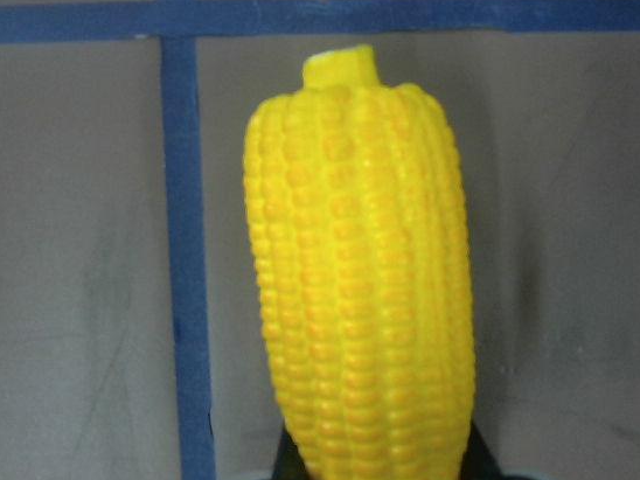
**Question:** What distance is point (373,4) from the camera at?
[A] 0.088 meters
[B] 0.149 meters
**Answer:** B

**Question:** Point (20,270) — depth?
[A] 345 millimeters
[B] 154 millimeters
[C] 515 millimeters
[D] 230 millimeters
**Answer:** B

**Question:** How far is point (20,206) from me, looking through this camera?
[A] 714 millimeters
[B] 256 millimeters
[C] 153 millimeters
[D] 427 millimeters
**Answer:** C

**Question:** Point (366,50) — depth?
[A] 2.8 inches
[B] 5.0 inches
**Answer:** B

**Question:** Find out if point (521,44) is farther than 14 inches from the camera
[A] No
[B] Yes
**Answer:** A

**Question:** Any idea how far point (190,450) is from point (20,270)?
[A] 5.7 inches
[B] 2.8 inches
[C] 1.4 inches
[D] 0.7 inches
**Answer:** B

